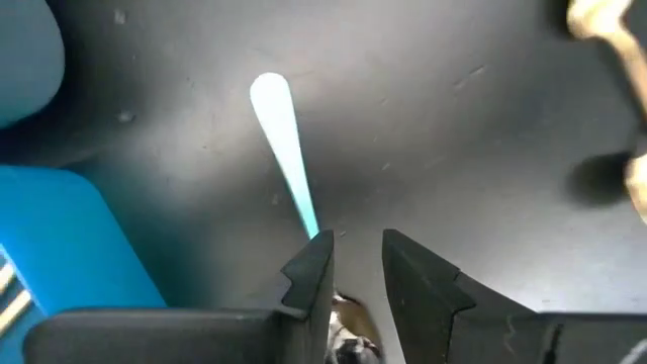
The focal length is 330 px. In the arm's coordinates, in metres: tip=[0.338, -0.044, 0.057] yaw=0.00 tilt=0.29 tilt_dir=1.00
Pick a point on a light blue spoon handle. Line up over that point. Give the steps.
Light blue spoon handle: pixel (284, 143)
Where the gripper would land: (327, 209)
Offset right in the picture ≈ -0.022 m
Offset up in the picture ≈ 0.034 m
Picture right, in the arm's axes = (cos(yaw), sin(yaw)) = (cos(0.00), sin(0.00)) = (1.000, 0.000)
Picture up, in the arm's axes = (-sin(yaw), cos(yaw)) = (0.000, 1.000)
Move = offset right · picture right + offset up · picture up = -0.022 · (1.000, 0.000) + 0.034 · (0.000, 1.000) = (-0.022, 0.034) m
Goal = tip + move = (0.338, -0.044) + (-0.022, 0.034) = (0.316, -0.010) m
Length of the move = √((-0.022)² + 0.034²) = 0.040 m
Lined up to begin with (within 0.02 m)? 0.040 ≥ 0.02, so no
